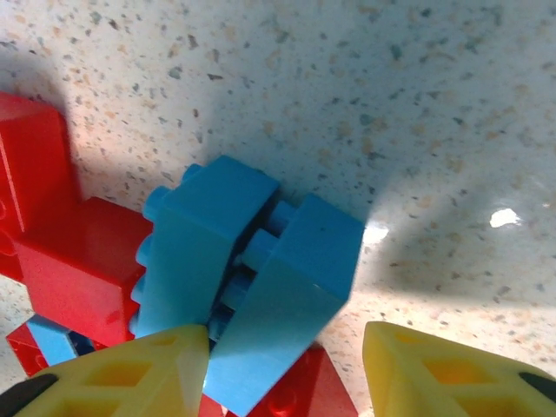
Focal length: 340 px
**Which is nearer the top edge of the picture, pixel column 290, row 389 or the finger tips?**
the finger tips

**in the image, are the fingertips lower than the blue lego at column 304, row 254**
yes

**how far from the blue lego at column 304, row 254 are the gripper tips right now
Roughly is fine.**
3 centimeters

